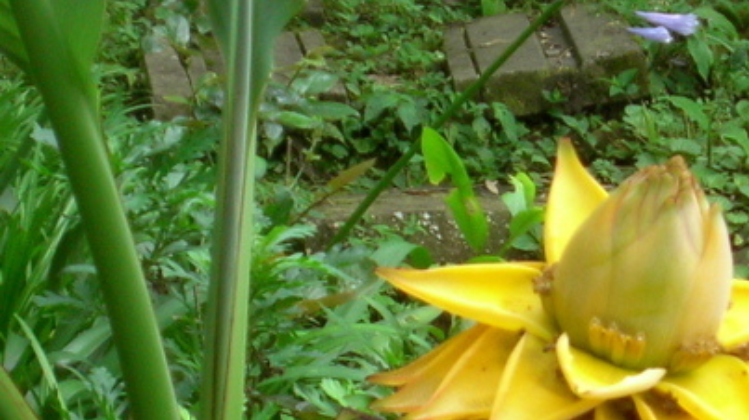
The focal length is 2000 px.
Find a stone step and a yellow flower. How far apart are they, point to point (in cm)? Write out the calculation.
Stone step: at (549, 60), depth ≈ 307.8 cm
Yellow flower: at (608, 365), depth ≈ 114.7 cm
Offset across the image ≈ 46.5 cm
Depth offset = 307.8 − 114.7 = 193.1 cm
Straight-line distance = √(offset across the image² + depth offset²) = √(46.5² + 193.1²) = 198.6 cm
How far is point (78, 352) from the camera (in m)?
1.807
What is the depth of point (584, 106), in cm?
305.6
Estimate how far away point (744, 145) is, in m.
2.886
